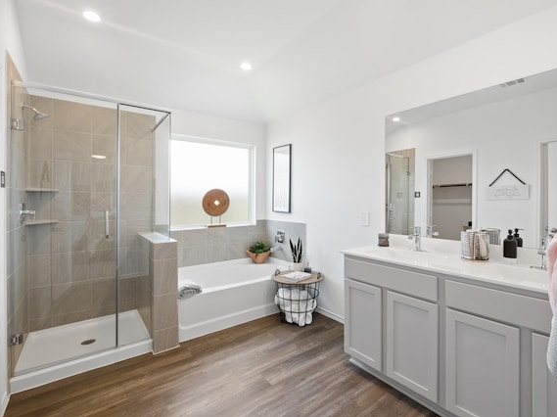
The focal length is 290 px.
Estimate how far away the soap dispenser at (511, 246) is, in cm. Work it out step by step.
Endpoints: (510, 229), (510, 259)
Physical size ~ 18.8 cm
Apparent size = 259 - 229 = 30 px
Distance from the camera = focal length * physical size / apparent size = 290 * 18.8 / 30 = 181.7 cm
